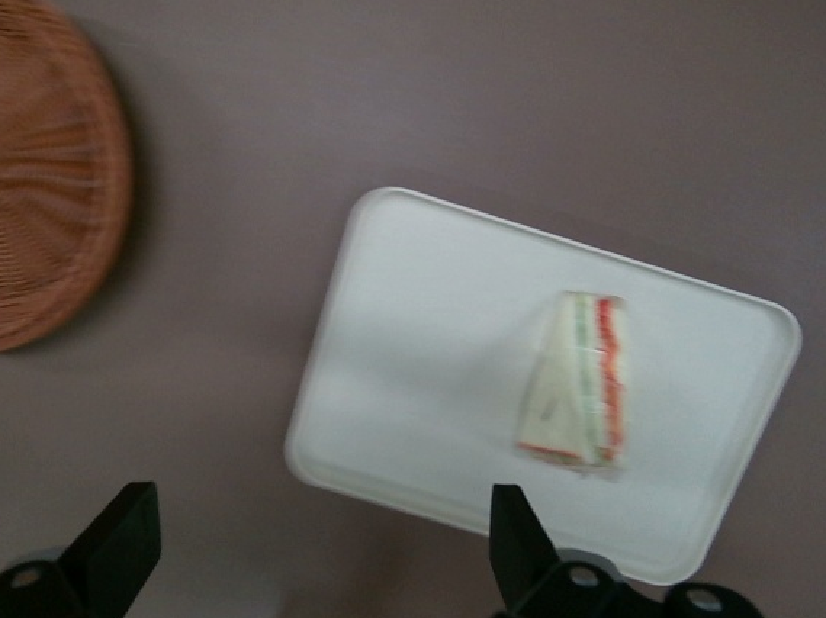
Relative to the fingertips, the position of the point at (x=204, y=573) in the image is lower.
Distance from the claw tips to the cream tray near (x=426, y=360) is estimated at 32 cm.
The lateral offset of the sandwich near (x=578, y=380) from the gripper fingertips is 18 cm right.
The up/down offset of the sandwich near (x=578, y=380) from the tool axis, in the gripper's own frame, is 6 cm down.
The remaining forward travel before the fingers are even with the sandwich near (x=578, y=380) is 29 cm.
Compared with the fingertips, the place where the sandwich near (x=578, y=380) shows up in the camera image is higher.
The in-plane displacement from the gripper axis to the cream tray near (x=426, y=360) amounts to 6 cm right and 4 cm down.
